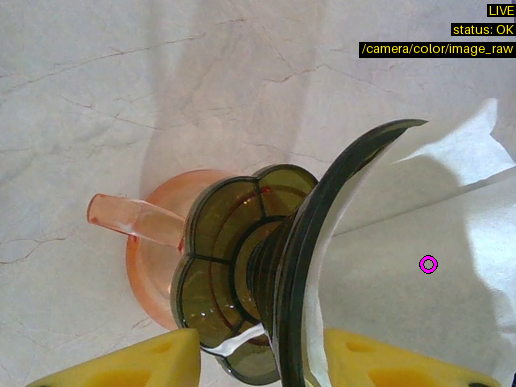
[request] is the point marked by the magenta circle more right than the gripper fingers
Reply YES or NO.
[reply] YES
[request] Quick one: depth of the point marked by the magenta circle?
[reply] ~128 mm
